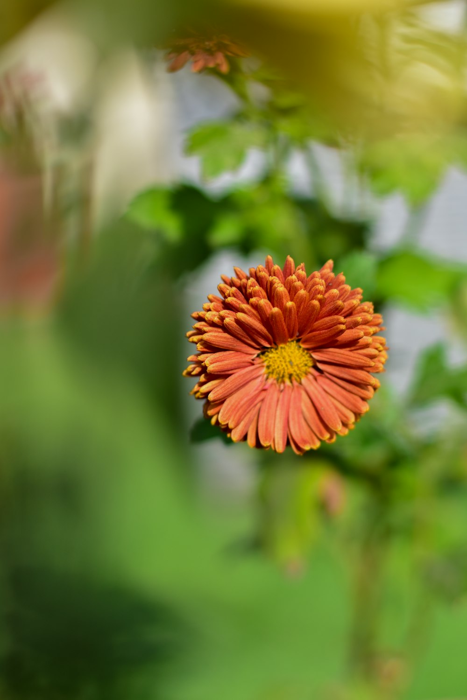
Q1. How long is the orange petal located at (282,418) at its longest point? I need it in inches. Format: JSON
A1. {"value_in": 0.7}

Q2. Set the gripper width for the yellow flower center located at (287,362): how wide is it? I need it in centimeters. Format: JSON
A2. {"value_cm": 1.4}

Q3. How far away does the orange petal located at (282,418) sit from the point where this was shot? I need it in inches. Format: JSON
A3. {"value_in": 10.1}

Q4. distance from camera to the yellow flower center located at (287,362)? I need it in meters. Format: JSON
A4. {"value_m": 0.265}

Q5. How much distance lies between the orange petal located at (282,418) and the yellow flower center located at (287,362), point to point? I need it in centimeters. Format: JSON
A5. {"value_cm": 1.8}

